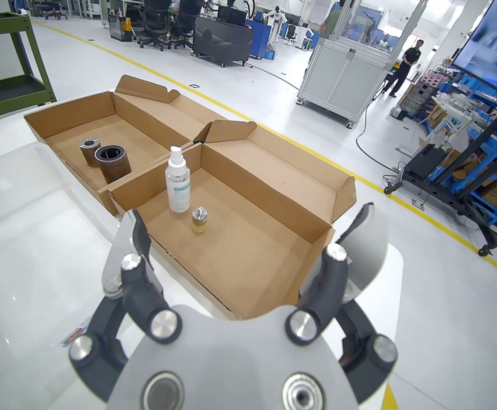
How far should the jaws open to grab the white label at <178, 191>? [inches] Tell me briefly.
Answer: The breadth of the white label at <178, 191> is about 1.4 in.
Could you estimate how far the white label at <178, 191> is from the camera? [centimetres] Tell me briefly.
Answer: The range from the camera to the white label at <178, 191> is 31.9 cm.
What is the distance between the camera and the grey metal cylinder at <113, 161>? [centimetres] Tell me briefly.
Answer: In camera coordinates, the grey metal cylinder at <113, 161> has a depth of 32.8 cm.
